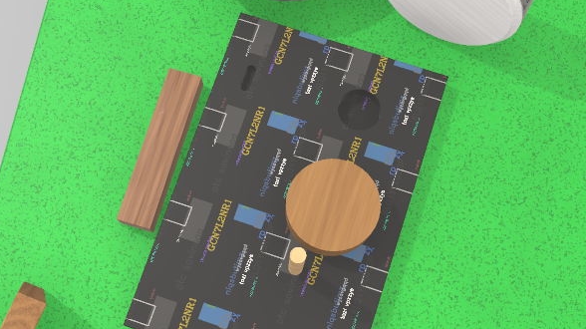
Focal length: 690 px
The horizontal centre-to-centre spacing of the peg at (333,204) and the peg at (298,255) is 3.8 cm.
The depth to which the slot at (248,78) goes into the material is 0.4 cm.
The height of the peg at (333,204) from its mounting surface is 1.7 cm.
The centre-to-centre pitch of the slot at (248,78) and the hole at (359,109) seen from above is 6.8 cm.
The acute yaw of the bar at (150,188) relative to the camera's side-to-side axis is 74 degrees.
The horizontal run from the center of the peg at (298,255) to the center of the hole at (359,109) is 10.0 cm.
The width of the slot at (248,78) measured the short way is 0.6 cm.
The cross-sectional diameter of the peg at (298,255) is 0.8 cm.
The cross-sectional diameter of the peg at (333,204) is 5.1 cm.
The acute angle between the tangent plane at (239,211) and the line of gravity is 90 degrees.
